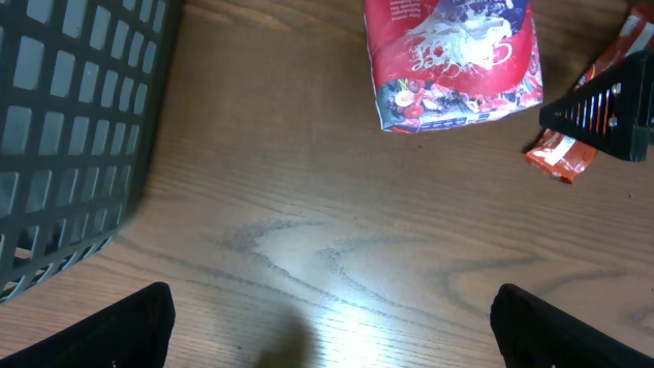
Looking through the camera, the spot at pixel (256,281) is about 348 millimetres away.
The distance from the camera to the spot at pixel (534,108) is 319 millimetres.
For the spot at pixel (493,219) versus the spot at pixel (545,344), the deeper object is the spot at pixel (493,219).
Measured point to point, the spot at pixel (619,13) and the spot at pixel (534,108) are 113 millimetres apart.
